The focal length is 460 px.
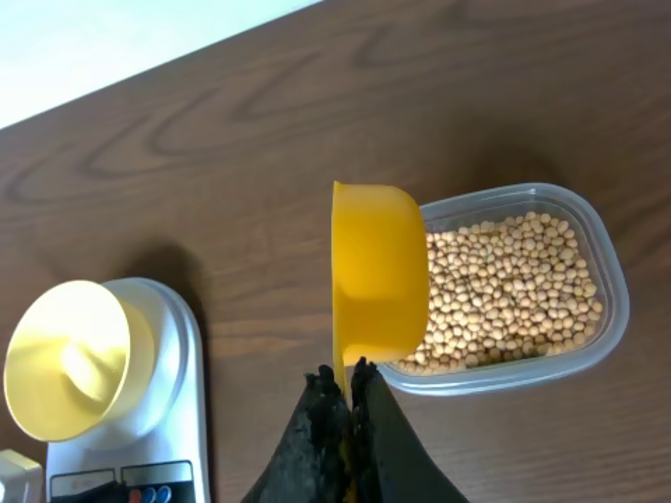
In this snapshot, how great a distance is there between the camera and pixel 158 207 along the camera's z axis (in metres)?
0.46

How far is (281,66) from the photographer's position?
1.539 feet

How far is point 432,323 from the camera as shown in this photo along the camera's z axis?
29.3 centimetres

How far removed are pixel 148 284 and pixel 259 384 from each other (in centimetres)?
13.4

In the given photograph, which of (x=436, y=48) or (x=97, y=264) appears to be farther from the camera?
(x=97, y=264)

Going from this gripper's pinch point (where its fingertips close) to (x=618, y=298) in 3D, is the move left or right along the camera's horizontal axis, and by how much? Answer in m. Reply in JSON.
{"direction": "right", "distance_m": 0.160}

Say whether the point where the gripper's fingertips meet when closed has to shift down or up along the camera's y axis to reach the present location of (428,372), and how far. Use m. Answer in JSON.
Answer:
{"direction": "down", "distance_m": 0.039}

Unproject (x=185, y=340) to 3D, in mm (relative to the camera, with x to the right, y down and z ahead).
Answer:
(-125, 74, 377)

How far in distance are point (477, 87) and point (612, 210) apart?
153 mm

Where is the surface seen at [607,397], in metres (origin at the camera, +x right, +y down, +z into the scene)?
(0.183, 0.098, 0.304)

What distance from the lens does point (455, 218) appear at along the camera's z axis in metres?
0.30

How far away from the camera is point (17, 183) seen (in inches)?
21.11

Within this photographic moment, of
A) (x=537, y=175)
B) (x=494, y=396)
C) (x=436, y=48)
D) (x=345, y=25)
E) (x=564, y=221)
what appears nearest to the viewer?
(x=564, y=221)

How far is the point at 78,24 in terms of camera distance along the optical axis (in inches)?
17.99

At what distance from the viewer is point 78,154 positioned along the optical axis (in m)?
0.52

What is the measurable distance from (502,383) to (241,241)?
26.0cm

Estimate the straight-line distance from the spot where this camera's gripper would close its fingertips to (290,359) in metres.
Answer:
0.29

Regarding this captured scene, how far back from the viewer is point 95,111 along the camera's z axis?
53.1cm

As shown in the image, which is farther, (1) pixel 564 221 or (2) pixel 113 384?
(2) pixel 113 384

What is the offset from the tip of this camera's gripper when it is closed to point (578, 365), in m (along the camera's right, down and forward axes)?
(0.136, 0.029, 0.157)

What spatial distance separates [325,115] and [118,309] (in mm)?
252

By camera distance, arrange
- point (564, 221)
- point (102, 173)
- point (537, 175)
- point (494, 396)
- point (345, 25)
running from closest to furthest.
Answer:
1. point (564, 221)
2. point (494, 396)
3. point (537, 175)
4. point (345, 25)
5. point (102, 173)

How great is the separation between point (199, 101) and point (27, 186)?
23.7cm

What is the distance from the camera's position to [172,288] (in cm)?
42.8

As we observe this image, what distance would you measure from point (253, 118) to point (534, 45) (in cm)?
26.9

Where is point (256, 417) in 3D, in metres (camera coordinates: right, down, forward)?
(-0.065, 0.136, 0.371)
